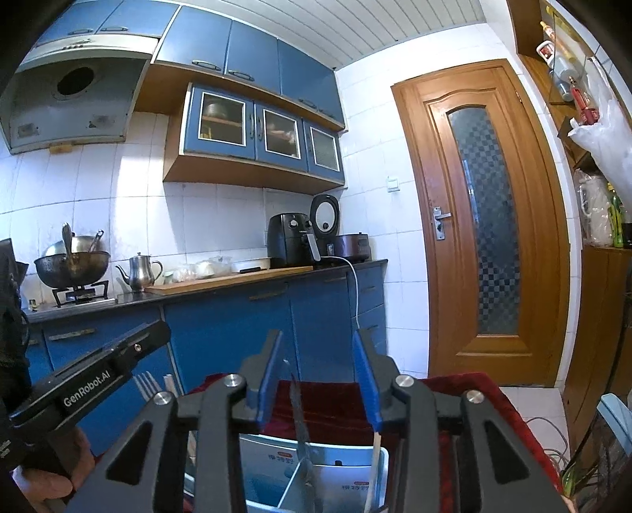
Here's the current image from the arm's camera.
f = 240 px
Q1. Let me know the depth of the surface at column 182, row 130. Answer in meters. Just the number.
A1. 0.759

Q2. Check whether the camera can see a utensil holder. Return a boolean.
A2. True

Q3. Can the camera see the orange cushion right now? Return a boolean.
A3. False

